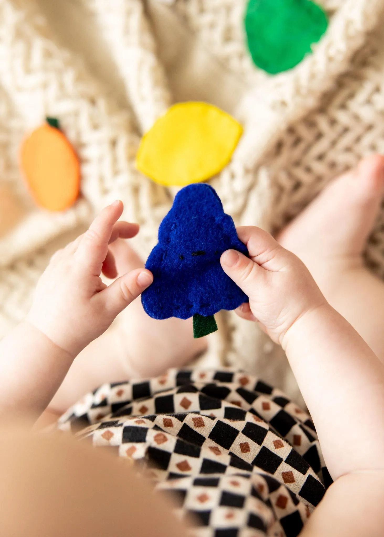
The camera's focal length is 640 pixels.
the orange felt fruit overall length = 0.07 m
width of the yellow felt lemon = 0.06 m
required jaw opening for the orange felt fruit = 0.04 m
